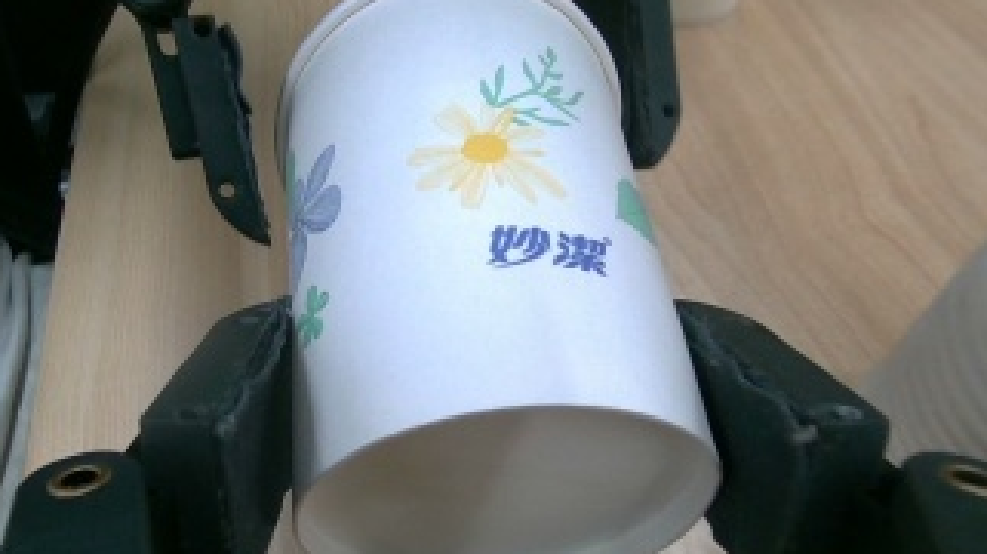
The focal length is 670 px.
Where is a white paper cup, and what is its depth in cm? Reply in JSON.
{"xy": [505, 457], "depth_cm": 7.1}
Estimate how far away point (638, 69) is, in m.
0.136
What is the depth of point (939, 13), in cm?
28.4
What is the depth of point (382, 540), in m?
0.084
